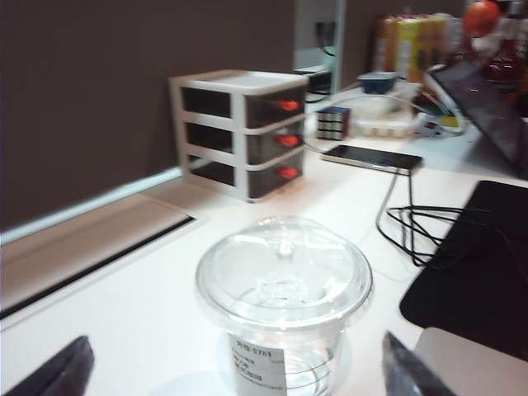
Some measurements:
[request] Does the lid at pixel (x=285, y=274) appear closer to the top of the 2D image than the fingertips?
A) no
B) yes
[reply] B
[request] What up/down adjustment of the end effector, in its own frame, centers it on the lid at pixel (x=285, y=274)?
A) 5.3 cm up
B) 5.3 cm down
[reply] B
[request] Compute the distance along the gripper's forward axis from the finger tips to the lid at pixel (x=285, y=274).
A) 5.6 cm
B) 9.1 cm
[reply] B
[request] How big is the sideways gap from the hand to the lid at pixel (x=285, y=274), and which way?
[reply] 1.6 cm right
